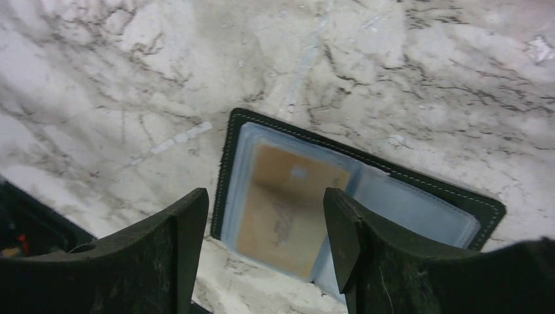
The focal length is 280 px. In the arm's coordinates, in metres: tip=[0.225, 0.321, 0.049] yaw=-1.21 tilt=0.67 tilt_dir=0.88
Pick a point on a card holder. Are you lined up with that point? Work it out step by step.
Card holder: at (284, 163)
Where the gripper would land if it went straight down: (281, 179)
Offset right in the image ≈ 0.002 m
Offset up in the image ≈ 0.011 m
Image right, in the arm's axes = (cos(yaw), sin(yaw)) = (cos(-1.21), sin(-1.21)) = (0.353, -0.936)
Image up, in the arm's axes = (-sin(yaw), cos(yaw)) = (0.936, 0.353)
Move = offset right · image right + offset up · image up = 0.002 · (0.353, -0.936) + 0.011 · (0.936, 0.353) = (0.011, 0.002) m
Target = tip + move = (0.225, 0.321) + (0.011, 0.002) = (0.236, 0.323) m
Distance to move = √(0.011² + 0.002²) = 0.011 m
Lined up (within 0.02 m)? 0.011 < 0.02, so yes
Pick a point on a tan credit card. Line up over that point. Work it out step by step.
Tan credit card: at (282, 232)
Where the gripper would land if it went straight down: (281, 179)
Offset right in the image ≈ 0.000 m
Offset up in the image ≈ -0.037 m
Image right, in the arm's axes = (cos(yaw), sin(yaw)) = (cos(-1.21), sin(-1.21)) = (0.353, -0.936)
Image up, in the arm's axes = (-sin(yaw), cos(yaw)) = (0.936, 0.353)
Move = offset right · image right + offset up · image up = 0.000 · (0.353, -0.936) + (-0.037) · (0.936, 0.353) = (-0.035, -0.013) m
Target = tip + move = (0.225, 0.321) + (-0.035, -0.013) = (0.190, 0.308) m
Distance to move = √((-0.035)² + (-0.013)²) = 0.037 m
Lined up before moving (within 0.02 m)? 0.037 ≥ 0.02, so no
